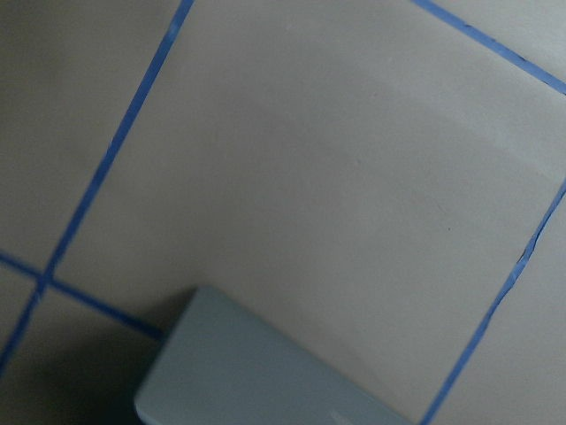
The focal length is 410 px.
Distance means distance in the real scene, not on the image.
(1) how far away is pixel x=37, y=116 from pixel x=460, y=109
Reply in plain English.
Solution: The distance is about 39.4 cm.
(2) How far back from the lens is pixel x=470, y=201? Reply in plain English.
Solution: Maybe 40.4 cm.
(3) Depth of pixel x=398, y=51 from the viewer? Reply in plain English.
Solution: 38.7 cm, roughly.
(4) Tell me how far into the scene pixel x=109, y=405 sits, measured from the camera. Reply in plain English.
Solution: The depth is 40.2 cm.
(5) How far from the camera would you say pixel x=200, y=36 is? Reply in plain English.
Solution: 37.6 cm, roughly.
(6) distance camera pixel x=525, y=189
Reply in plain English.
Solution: 40.6 cm from the camera.
